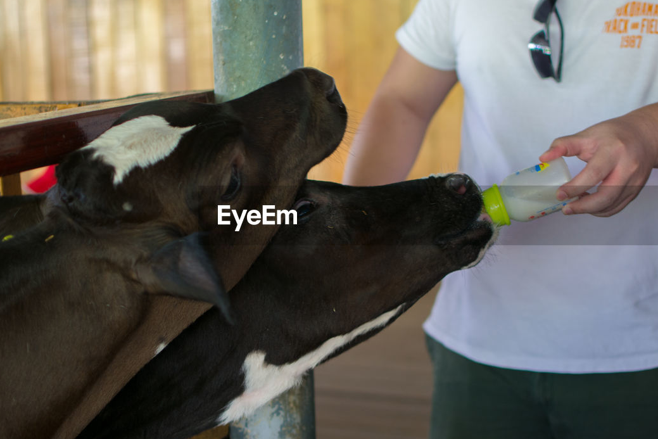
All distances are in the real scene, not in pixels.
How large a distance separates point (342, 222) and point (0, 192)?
0.68 metres

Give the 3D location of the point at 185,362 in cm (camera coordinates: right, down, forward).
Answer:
(-20, 20, 104)

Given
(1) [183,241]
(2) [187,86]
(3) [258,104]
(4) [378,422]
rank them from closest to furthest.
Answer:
(1) [183,241] < (3) [258,104] < (4) [378,422] < (2) [187,86]

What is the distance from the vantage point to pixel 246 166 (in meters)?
0.93

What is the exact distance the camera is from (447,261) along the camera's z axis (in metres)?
1.16

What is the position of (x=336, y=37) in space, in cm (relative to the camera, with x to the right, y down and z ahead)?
(5, -121, 501)

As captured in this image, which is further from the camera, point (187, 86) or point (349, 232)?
point (187, 86)

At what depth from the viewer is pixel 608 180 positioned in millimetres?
967

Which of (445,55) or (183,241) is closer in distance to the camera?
(183,241)

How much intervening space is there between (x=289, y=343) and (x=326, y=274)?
114 millimetres

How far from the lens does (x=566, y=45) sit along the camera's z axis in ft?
4.56

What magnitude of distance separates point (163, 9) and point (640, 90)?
181 inches

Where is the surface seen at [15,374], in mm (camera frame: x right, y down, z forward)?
(-347, 171, 830)

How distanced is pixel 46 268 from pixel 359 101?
14.1ft

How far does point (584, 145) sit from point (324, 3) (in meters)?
4.25

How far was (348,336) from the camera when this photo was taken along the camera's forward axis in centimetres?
116

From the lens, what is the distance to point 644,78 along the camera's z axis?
1.34 metres

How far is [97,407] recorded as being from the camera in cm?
92

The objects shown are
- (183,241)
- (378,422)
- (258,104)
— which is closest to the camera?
(183,241)

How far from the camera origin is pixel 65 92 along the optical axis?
5.74m

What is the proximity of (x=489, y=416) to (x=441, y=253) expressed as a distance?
1.52ft

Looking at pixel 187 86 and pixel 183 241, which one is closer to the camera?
pixel 183 241

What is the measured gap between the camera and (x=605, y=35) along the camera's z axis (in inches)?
53.3
